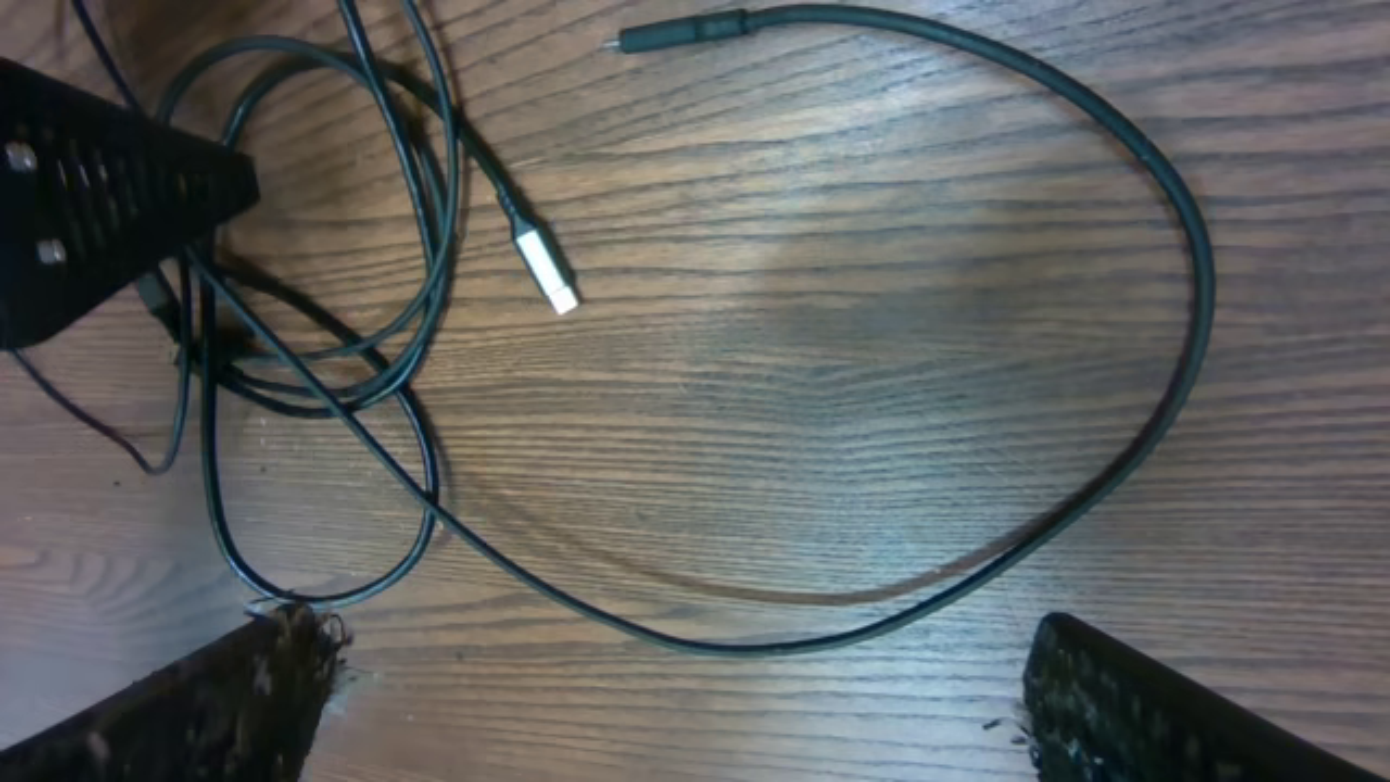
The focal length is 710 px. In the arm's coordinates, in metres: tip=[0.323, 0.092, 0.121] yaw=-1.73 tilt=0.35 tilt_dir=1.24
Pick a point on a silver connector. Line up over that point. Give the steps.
Silver connector: pixel (533, 248)
Where the gripper would land: (837, 357)
Error right in the picture ≈ -0.098 m
Error up in the picture ≈ 0.027 m
Picture right, in the arm's axes = (cos(yaw), sin(yaw)) = (cos(-1.73), sin(-1.73)) = (-0.159, -0.987)
Picture up, in the arm's axes = (-sin(yaw), cos(yaw)) = (0.987, -0.159)
Move = error right × picture right + error up × picture up = -0.098 × (-0.159, -0.987) + 0.027 × (0.987, -0.159) = (0.042, 0.092) m
New position = tip + move = (0.323, 0.092) + (0.042, 0.092) = (0.365, 0.184) m
Length of the move = √(0.042² + 0.092²) = 0.101 m
Lined up before the move (within 0.02 m)? 0.101 ≥ 0.02, so no
